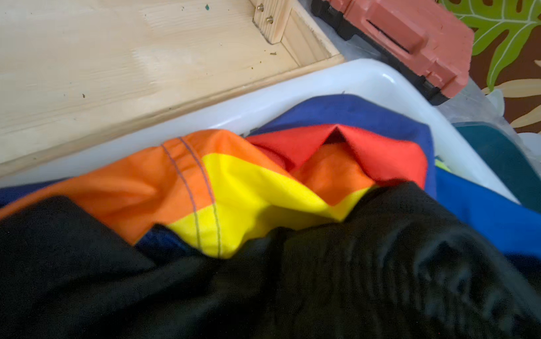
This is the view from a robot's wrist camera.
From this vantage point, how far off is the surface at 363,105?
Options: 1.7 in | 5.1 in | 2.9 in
5.1 in
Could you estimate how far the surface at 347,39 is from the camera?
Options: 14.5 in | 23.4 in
14.5 in
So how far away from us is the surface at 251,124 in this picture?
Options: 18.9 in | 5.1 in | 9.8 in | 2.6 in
5.1 in
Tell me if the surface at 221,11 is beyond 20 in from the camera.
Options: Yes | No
No
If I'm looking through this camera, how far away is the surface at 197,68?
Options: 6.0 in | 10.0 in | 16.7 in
10.0 in
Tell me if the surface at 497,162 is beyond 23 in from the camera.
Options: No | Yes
No
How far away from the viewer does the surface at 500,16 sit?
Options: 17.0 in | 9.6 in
17.0 in
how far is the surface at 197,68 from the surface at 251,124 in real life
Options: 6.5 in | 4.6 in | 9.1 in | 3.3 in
6.5 in
